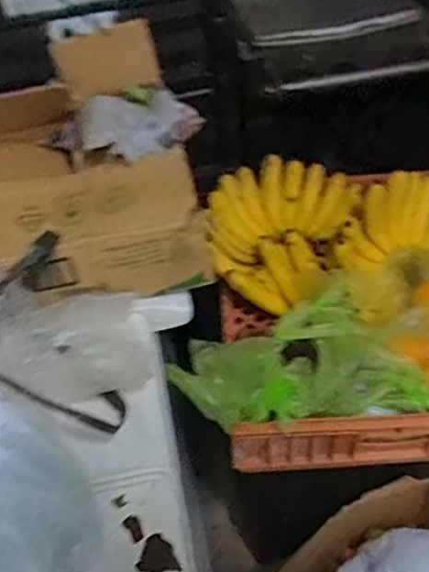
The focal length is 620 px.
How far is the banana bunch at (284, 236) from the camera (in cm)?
111.2
